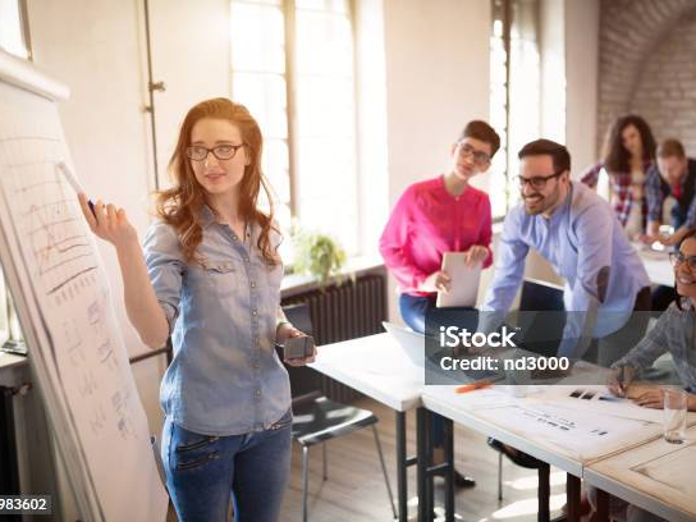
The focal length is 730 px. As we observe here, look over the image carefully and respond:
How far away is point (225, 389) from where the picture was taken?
1.77 m

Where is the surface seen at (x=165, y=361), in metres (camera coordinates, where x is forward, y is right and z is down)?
(3.46, -0.86, 0.47)

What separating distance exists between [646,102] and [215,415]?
21.2 feet

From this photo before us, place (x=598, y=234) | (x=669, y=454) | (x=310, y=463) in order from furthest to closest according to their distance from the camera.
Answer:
(x=310, y=463) > (x=598, y=234) > (x=669, y=454)

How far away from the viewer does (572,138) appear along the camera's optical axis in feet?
21.4

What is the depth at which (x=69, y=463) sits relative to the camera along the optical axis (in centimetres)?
130

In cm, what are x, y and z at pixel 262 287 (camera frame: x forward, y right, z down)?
(183, -21, 7)

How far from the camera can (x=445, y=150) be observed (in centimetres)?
508

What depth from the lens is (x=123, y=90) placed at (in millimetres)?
3192

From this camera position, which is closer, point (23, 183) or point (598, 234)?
point (23, 183)

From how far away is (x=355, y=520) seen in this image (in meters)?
3.20

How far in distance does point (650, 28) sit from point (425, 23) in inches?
114

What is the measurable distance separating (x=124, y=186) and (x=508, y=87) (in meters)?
3.94

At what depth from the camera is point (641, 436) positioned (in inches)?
78.9

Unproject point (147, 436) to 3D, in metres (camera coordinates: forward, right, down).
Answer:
(1.81, -0.49, 0.43)

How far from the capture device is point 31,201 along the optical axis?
1.30m

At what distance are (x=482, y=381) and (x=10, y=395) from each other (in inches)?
68.5

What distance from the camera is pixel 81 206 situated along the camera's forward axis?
4.95 feet

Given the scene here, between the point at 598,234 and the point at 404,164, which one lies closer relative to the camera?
the point at 598,234

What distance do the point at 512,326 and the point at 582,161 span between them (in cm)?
400

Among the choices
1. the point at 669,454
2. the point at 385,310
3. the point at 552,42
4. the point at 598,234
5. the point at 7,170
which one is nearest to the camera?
the point at 7,170

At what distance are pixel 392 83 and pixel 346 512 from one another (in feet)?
8.54

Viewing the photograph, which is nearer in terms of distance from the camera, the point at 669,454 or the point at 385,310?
the point at 669,454
